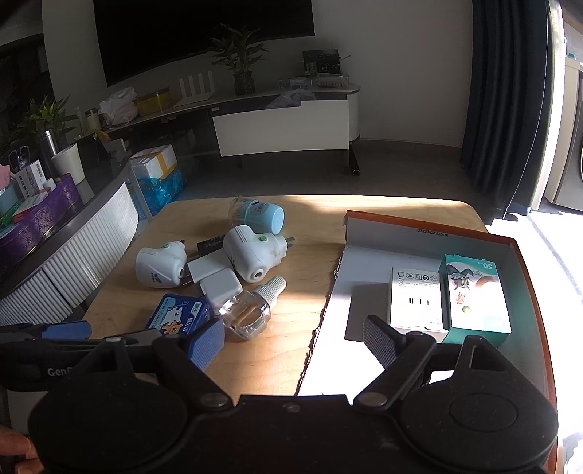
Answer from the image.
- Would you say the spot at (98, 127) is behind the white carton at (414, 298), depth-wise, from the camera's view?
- yep
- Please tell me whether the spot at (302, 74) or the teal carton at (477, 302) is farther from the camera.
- the spot at (302, 74)
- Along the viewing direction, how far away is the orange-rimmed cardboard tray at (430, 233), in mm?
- ~286 mm
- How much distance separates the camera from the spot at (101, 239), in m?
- ~0.531 m
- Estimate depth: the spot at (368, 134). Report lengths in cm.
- ~141.3 cm
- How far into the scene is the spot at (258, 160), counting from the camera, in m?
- ~1.475 m
